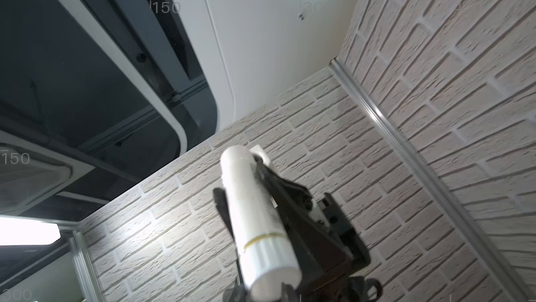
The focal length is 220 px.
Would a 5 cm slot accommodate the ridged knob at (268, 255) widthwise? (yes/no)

Yes.

